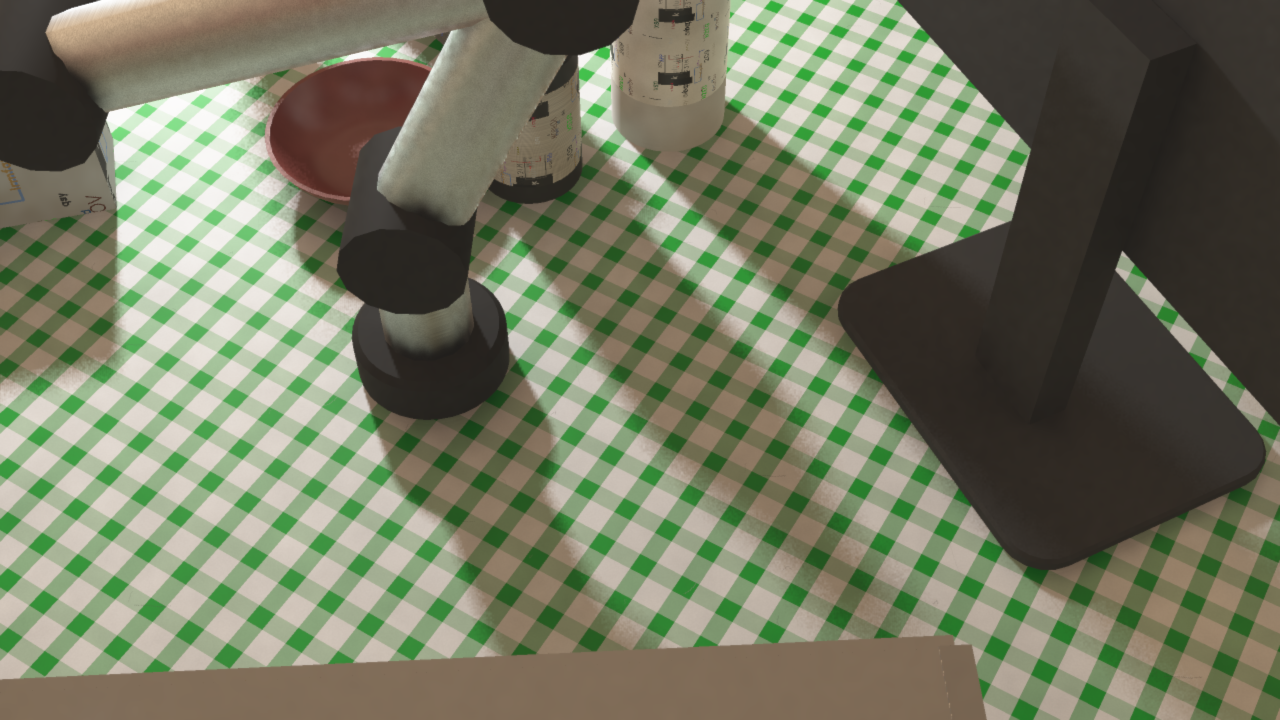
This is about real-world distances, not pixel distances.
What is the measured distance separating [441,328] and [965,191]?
14.30 inches

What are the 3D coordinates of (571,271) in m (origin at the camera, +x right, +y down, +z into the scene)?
(-0.042, -0.055, 0.977)

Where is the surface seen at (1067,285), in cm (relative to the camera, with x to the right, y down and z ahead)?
(21.7, -3.8, 80.3)

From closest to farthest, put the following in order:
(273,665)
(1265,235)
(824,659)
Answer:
(824,659) < (1265,235) < (273,665)

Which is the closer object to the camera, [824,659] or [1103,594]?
[824,659]

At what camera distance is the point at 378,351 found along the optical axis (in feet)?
2.932

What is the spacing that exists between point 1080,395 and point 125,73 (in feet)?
1.783

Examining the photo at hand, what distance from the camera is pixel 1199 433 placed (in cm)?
88.9

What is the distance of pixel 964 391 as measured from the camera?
0.907 meters

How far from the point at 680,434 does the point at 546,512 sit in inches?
3.59

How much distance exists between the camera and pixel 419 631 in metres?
0.824

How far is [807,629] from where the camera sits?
825mm

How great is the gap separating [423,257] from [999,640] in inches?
14.06

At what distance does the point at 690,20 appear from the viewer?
0.956 m

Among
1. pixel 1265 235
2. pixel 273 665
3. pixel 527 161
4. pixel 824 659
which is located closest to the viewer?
pixel 824 659

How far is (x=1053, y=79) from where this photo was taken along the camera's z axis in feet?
2.463

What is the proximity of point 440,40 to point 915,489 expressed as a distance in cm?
47.3

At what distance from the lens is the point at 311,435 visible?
0.901m

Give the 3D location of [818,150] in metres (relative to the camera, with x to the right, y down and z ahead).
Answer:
(0.118, -0.138, 1.042)

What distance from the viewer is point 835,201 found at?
39.89 inches

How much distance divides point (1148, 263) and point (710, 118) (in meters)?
0.345

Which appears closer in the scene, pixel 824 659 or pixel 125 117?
pixel 824 659
